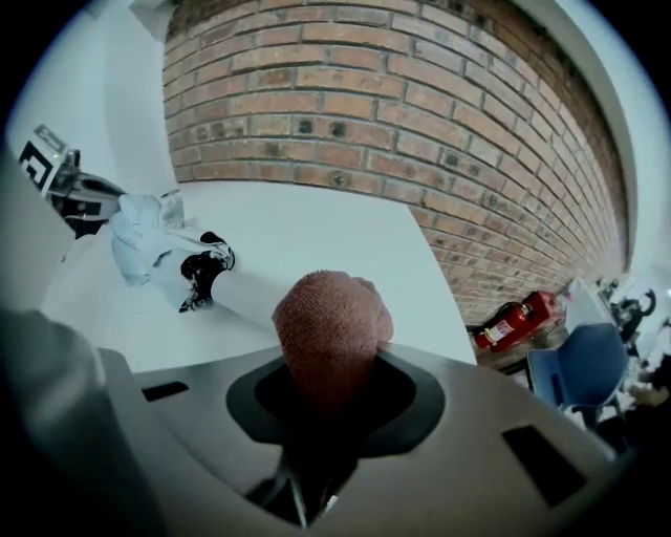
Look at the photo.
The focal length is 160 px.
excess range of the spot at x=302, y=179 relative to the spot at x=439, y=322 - 22.7 cm.
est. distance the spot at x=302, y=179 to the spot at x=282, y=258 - 29.0 cm.
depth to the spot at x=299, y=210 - 31.2 cm.
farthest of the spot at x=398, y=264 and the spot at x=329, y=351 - The spot at x=398, y=264.
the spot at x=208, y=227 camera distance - 24.5 cm.
